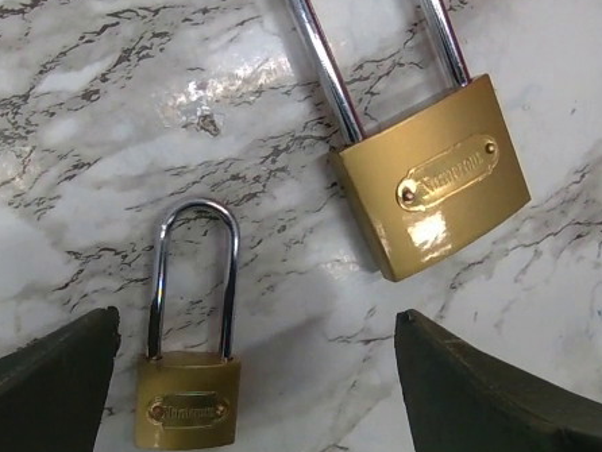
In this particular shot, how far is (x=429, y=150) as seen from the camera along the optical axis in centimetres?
16.2

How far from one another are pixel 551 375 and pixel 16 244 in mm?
196

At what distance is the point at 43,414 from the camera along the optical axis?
0.101m

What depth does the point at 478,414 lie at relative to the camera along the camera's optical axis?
8.9 cm

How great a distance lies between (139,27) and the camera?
5.74 inches

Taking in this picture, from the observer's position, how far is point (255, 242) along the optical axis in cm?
16.2

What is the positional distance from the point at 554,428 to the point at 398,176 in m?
0.100

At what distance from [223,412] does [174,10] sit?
0.375ft

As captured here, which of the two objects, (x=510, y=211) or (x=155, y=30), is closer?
(x=155, y=30)

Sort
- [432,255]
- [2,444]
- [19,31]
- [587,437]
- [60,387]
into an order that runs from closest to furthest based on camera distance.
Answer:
[587,437]
[2,444]
[60,387]
[19,31]
[432,255]

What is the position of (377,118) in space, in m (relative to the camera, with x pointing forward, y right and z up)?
(0.172, 0.024, 0.034)

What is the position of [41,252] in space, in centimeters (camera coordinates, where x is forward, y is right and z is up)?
(14.2, -7.2, -0.7)

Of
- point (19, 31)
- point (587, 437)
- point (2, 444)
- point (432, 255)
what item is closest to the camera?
point (587, 437)

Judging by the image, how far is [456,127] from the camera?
16.5 cm

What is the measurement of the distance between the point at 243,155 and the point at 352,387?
8.6 cm

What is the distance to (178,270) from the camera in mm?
155

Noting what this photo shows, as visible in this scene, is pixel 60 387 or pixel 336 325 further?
pixel 336 325

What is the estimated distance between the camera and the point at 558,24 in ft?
0.633

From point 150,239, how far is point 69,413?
5.5cm

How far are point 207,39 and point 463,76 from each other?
8.0 centimetres

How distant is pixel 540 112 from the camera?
194 mm

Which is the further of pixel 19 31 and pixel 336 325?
pixel 336 325

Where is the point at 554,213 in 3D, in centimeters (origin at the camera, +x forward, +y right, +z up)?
(20.0, 9.4, 0.4)
